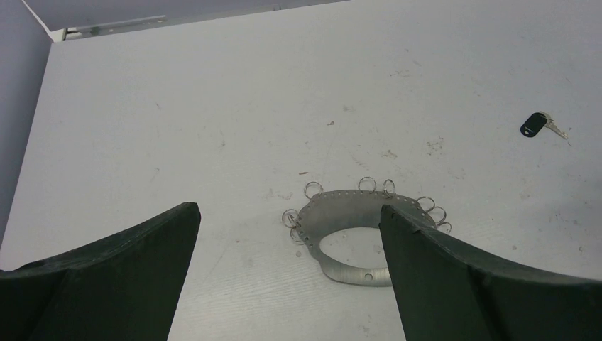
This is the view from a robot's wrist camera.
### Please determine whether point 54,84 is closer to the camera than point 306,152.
No.

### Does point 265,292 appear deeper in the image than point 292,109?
No.

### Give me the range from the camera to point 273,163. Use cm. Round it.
43

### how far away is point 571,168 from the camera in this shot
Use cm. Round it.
41

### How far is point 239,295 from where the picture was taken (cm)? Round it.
35

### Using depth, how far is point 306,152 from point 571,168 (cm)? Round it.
36

